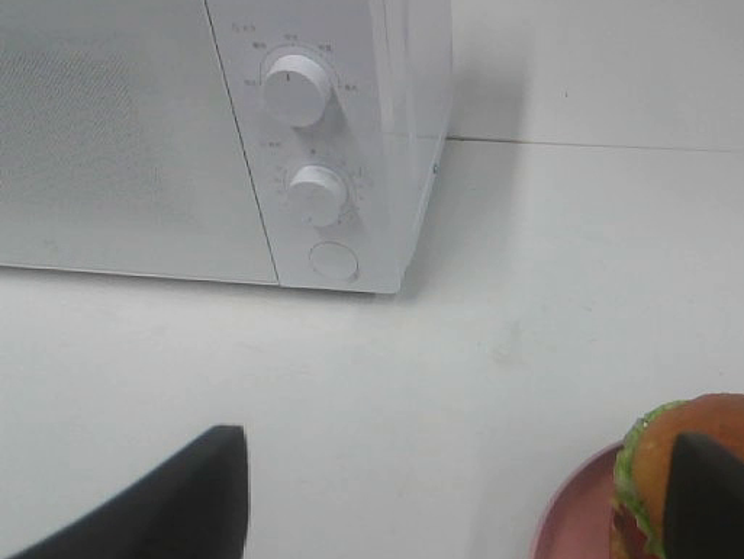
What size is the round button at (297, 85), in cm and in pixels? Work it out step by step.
Physical size ~ 4.0 cm
Opposite edges: (280, 121), (311, 58)
Apparent size = sqrt((311 - 280)**2 + (121 - 58)**2) = 70 px
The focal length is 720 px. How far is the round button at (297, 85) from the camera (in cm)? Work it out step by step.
Depth = focal length * physical size / apparent size = 720 * 4.0 / 70 = 41.1 cm
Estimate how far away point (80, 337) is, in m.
0.54
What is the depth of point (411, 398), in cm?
48.1
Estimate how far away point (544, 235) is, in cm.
60.1
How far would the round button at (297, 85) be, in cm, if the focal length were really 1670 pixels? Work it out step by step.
Depth = focal length * physical size / apparent size = 1670 * 4.0 / 70 = 95.4 cm
